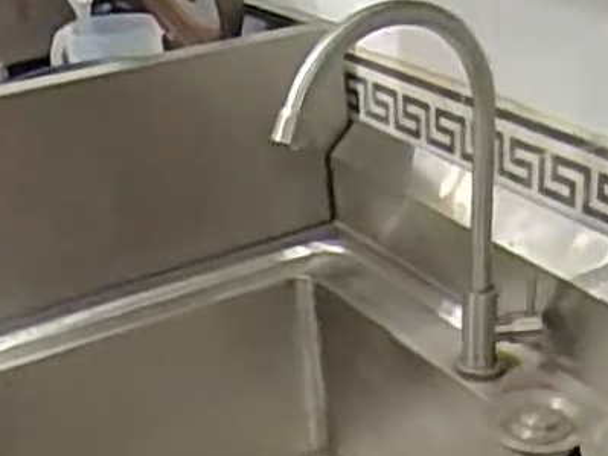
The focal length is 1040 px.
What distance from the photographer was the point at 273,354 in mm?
1104

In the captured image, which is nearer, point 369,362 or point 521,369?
point 521,369

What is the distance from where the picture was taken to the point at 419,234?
1068mm

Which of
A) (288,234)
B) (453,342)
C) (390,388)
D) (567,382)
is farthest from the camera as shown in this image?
(288,234)

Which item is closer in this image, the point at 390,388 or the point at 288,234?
the point at 390,388

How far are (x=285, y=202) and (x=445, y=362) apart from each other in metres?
0.325

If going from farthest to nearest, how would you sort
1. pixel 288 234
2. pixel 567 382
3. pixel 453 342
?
pixel 288 234
pixel 453 342
pixel 567 382

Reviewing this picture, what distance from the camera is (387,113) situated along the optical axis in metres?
1.101

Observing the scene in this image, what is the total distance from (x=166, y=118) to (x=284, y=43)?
14.3 cm

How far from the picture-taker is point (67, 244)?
1151 millimetres

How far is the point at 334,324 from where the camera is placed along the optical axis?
1064mm

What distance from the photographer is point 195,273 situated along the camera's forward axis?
1073 millimetres

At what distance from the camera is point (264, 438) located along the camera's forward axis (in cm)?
115.1

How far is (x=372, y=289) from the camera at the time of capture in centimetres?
104.8

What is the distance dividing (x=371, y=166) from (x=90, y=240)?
314 millimetres

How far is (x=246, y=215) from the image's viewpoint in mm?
1158

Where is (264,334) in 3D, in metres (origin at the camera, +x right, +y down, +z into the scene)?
(-0.041, 0.112, 1.092)

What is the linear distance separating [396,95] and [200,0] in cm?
33.7

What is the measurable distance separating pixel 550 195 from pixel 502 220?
6.5 cm

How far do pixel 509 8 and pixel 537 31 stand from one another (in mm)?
52

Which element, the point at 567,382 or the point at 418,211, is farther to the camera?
the point at 418,211

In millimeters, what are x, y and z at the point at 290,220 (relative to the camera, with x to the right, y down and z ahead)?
(-15, -8, 1161)

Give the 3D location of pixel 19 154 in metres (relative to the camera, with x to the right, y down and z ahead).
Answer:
(-0.292, -0.074, 1.111)
